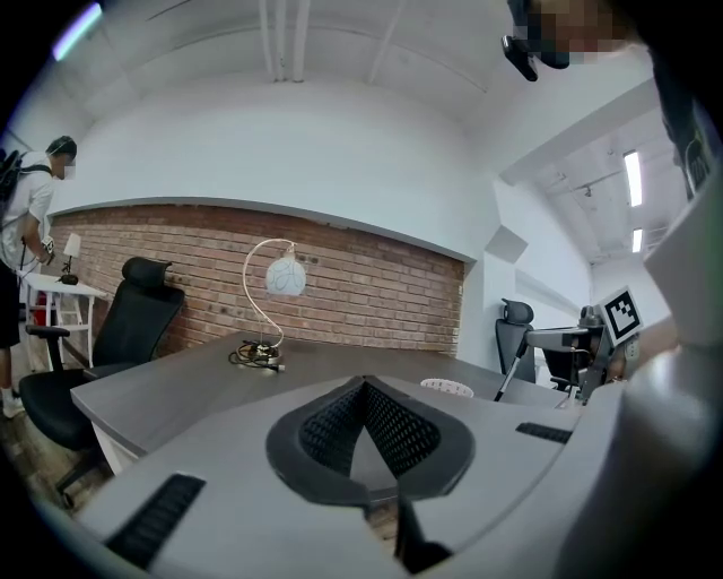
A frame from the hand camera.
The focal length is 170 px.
Looking at this photo, what's the depth of the point at (408, 135)? [mm] Answer in JSON. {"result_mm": 1058}
Is the point at (290, 258) further away from the camera than the point at (262, 278)? Answer in JSON. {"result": false}
What's the camera's distance to the point at (400, 309)? [mm] Answer in JSON. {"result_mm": 1047}
